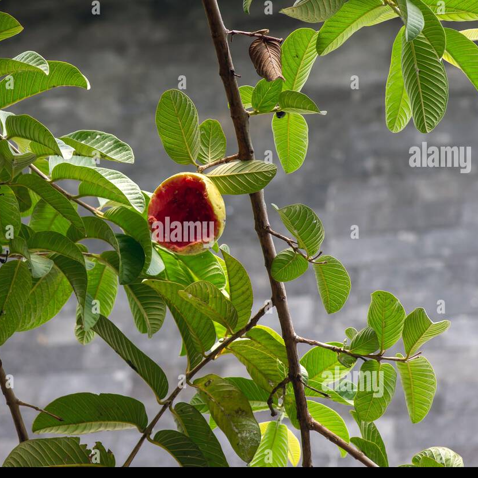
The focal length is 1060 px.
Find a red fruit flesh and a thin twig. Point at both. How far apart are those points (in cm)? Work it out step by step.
Red fruit flesh: pixel (182, 207), depth ≈ 91.0 cm
Thin twig: pixel (190, 374), depth ≈ 94.9 cm
Offset across the image ≈ 14.8 cm
Depth offset = 94.9 - 91.0 = 3.9 cm
Straight-line distance = √(offset across the image² + depth offset²) = √(14.8² + 3.9²) = 15.3 cm
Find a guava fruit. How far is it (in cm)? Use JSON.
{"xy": [187, 214], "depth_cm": 91.0}
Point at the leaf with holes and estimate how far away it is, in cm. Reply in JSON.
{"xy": [230, 414], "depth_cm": 94.2}
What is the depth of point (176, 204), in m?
0.91
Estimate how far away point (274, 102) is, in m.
0.93
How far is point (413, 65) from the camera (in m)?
0.87
